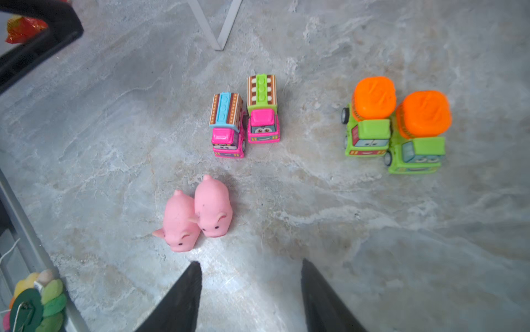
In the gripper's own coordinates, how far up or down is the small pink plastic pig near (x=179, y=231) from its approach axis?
2.6 centimeters down
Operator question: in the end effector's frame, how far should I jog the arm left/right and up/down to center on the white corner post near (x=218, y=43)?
3.3 centimeters left; 10.8 centimeters up
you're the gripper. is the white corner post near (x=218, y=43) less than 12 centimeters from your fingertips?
no
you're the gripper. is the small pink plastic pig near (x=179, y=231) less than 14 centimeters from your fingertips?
yes
